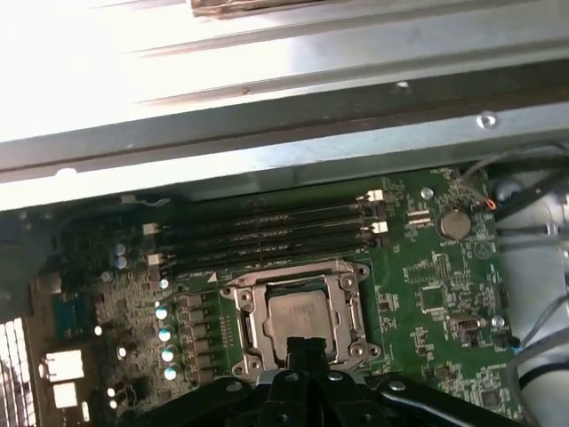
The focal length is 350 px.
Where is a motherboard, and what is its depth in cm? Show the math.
Pixel: (190, 293)
Opposite edges: (59, 338), (504, 290)
Size in pixels = √((504 - 59)² + (338 - 290)²) = 448 px
Physical size ≈ 30.0 cm
Depth = focal length × physical size / size in pixels = 350 × 30.0 / 448 = 23.4 cm
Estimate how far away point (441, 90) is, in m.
0.09
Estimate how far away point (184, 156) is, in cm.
9.5
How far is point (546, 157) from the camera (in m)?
0.25
